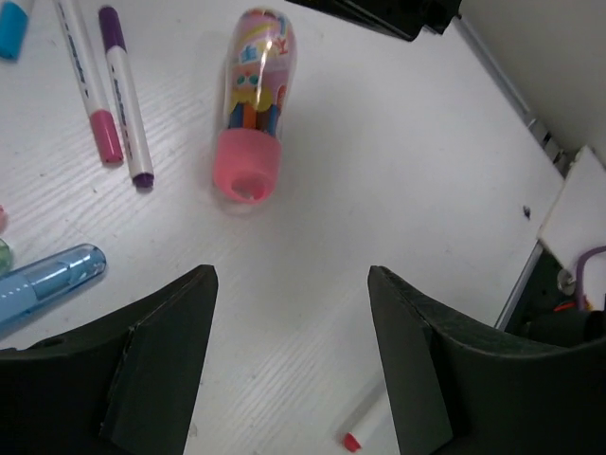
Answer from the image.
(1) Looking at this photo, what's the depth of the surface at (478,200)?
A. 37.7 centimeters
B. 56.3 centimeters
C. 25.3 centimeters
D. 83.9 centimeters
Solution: A. 37.7 centimeters
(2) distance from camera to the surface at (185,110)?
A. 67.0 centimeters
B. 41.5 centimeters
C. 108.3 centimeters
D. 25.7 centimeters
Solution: D. 25.7 centimeters
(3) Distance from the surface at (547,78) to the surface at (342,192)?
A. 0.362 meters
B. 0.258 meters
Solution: A. 0.362 meters
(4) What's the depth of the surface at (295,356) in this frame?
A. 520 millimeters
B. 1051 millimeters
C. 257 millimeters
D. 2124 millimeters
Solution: C. 257 millimeters
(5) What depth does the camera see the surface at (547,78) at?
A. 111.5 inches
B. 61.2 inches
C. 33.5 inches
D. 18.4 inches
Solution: D. 18.4 inches
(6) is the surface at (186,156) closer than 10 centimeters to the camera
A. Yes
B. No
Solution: B. No
